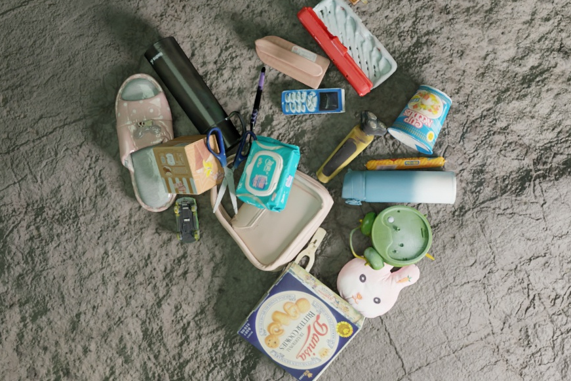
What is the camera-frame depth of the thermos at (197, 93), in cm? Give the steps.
Edges: (155, 42), (230, 149)
Actual span across the view ≈ 25.4 cm
Apparent span = √((230 − 155)² + (149 − 42)²) = 131 px
Focal length ≈ 600 px
Depth = focal length × actual span ÷ apparent span = 600 × 25.4 ÷ 131 = 116.3 cm
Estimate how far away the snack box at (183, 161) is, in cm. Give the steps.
Edges: (176, 137), (200, 194)
Actual span across the view ≈ 11.6 cm
Apparent span = √((200 − 176)² + (194 − 137)²) = 62 px
Depth = focal length × actual span ÷ apparent span = 600 × 11.6 ÷ 62 = 112.3 cm
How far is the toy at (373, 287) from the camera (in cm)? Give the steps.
Edges: (337, 278), (419, 278)
Actual span across the view ≈ 16.2 cm
Apparent span = 419 − 337 = 82 px
Depth = focal length × actual span ÷ apparent span = 600 × 16.2 ÷ 82 = 118.5 cm
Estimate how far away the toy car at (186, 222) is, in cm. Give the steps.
Edges: (184, 196), (189, 243)
Actual span across the view ≈ 9.2 cm
Apparent span = √((189 − 184)² + (243 − 196)²) = 47 px
Depth = focal length × actual span ÷ apparent span = 600 × 9.2 ÷ 47 = 117.4 cm
